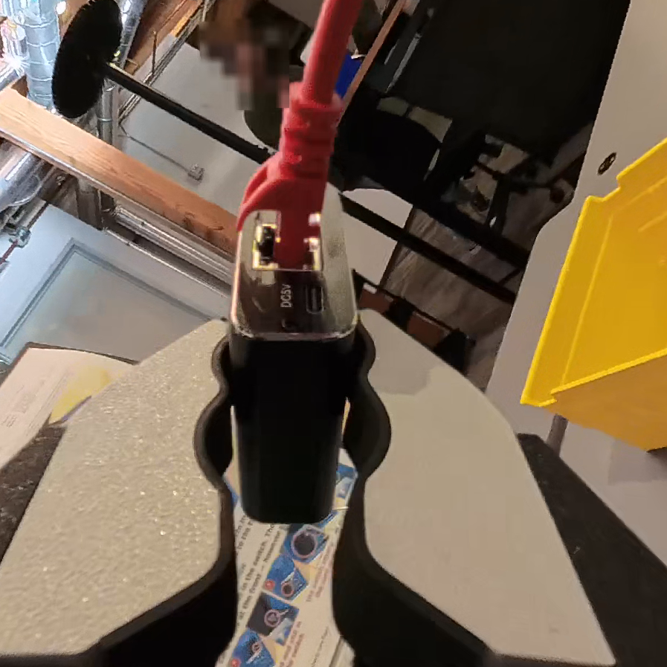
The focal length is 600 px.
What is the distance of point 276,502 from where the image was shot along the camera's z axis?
12.6 centimetres

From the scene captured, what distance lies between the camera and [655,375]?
36.4cm

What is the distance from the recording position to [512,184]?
311.6 centimetres

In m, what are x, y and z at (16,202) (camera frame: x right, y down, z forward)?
(-1.789, -0.717, 3.288)

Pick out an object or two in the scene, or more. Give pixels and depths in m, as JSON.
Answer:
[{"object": "small black switch", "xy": [288, 392], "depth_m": 0.106}]

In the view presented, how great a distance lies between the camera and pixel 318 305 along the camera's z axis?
0.346 ft

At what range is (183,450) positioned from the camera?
88 millimetres

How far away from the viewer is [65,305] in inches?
164.13

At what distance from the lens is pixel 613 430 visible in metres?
0.45

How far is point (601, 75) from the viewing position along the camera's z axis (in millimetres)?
1417
